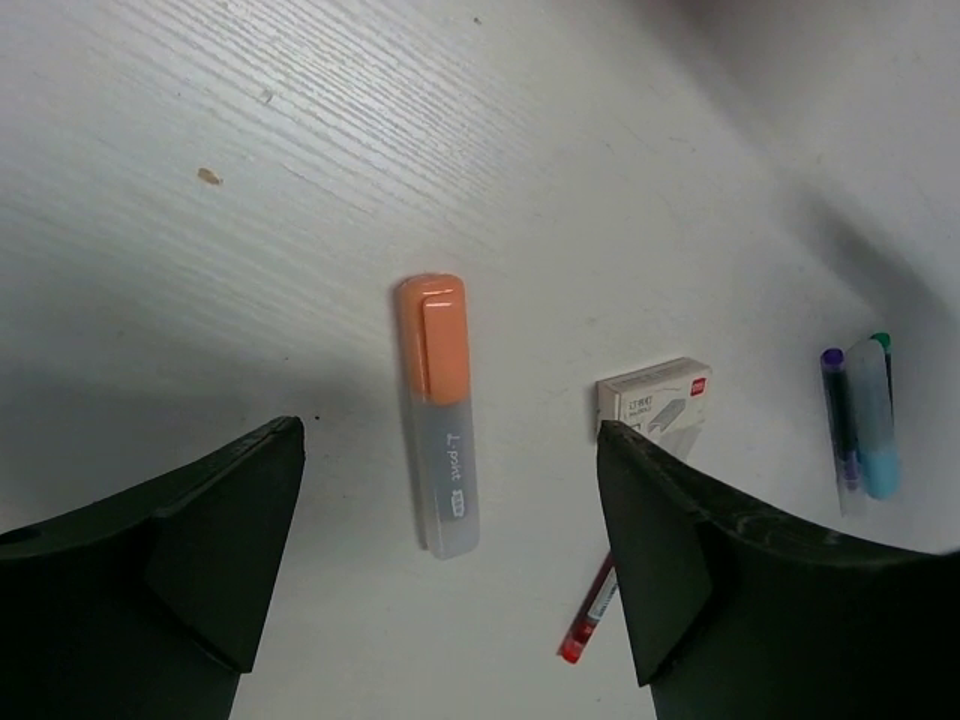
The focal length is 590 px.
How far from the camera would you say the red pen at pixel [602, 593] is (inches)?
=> 12 inches
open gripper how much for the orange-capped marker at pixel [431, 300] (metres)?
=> 0.02 metres
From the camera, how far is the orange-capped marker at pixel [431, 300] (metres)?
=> 0.21 metres
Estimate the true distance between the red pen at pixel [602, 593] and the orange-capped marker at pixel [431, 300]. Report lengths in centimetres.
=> 19 centimetres
